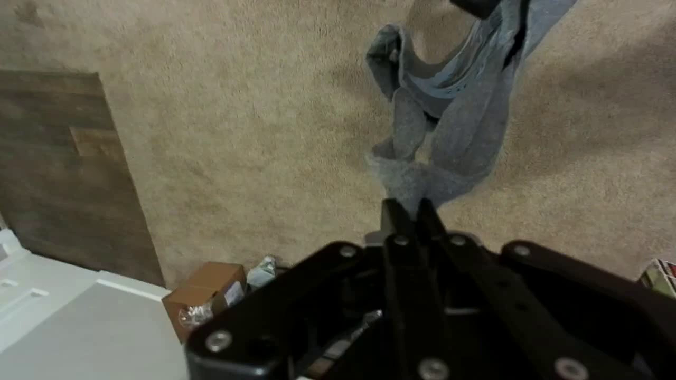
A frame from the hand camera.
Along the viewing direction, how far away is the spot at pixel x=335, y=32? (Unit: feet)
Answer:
3.8 feet
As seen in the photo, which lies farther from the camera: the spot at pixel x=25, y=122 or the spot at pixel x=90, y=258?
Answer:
The spot at pixel x=90, y=258
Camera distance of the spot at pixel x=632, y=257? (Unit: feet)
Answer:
3.8 feet
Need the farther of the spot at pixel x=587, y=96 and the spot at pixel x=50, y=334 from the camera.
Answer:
The spot at pixel x=50, y=334
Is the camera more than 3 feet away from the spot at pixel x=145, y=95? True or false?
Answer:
True
